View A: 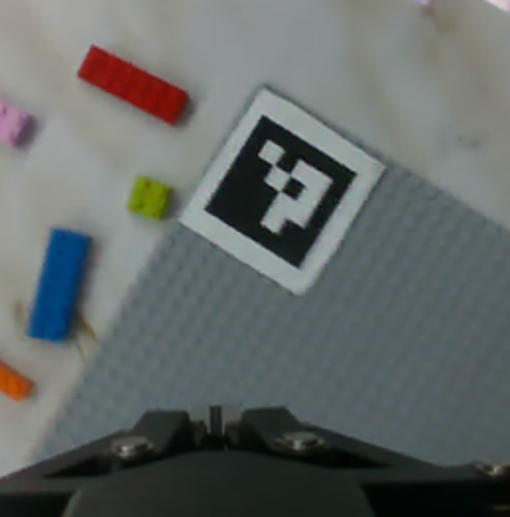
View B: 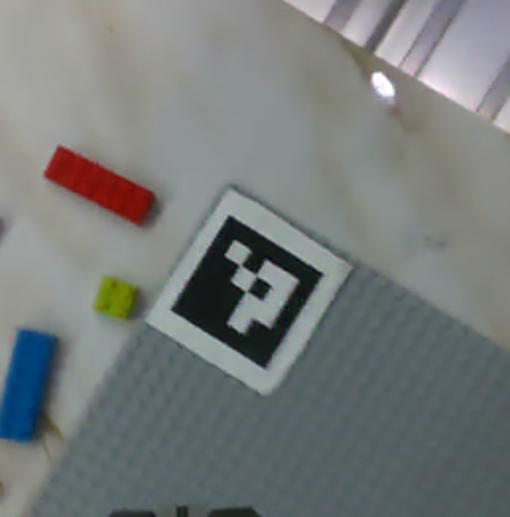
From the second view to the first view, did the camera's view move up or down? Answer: Down.
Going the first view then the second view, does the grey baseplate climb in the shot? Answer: No.
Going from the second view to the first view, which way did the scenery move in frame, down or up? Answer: Up.
